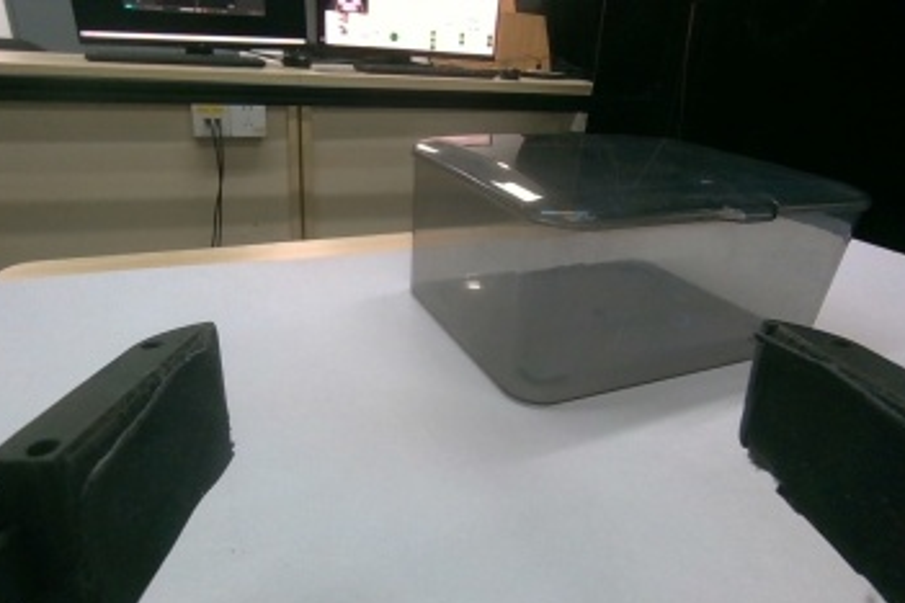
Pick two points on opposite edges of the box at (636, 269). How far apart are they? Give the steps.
Real size ≈ 25.4 cm
Opposite edges: (413, 269), (836, 269)
Size in pixels = 836 - 413 = 423 px
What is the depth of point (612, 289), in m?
0.265
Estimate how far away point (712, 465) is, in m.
0.252
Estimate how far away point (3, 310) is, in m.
0.338
